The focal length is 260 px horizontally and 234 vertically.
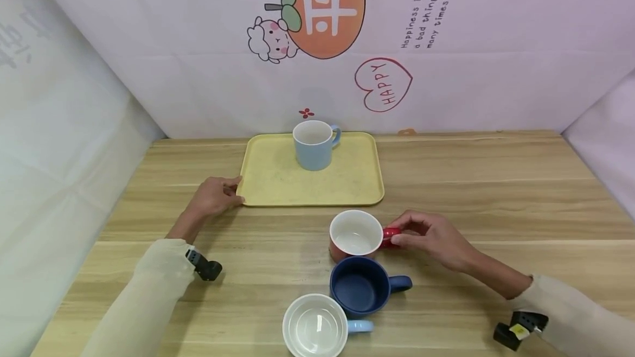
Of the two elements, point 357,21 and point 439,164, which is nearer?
point 357,21

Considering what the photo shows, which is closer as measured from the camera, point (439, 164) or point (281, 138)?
point (439, 164)

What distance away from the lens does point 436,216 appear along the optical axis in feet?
1.287

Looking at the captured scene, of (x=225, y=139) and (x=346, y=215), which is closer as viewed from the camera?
(x=346, y=215)

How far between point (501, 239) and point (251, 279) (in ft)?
1.476

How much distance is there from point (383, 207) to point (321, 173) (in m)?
0.153

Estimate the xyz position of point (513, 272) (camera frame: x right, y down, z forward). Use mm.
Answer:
(247, 132, 334)

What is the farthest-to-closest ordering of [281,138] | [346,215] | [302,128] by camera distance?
[281,138]
[302,128]
[346,215]

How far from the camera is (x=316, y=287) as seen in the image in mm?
433

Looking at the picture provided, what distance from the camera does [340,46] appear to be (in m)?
0.445

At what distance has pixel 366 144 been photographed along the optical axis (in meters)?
0.607

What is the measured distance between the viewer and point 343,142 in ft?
2.027

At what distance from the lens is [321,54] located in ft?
1.497

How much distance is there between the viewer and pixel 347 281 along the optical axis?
0.412 meters

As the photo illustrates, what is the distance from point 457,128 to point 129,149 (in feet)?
2.480

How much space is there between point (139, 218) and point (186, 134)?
26.3 centimetres

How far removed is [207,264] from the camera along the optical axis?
39.6cm

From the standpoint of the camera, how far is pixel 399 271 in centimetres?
44.3

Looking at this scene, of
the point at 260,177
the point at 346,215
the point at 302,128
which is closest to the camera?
the point at 346,215

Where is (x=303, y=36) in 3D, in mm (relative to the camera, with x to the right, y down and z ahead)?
(-23, -266, 428)

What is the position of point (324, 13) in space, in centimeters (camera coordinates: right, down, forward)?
(1.1, -28.5, 39.5)

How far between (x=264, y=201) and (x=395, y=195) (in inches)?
10.54

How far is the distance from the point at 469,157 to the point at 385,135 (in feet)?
0.632
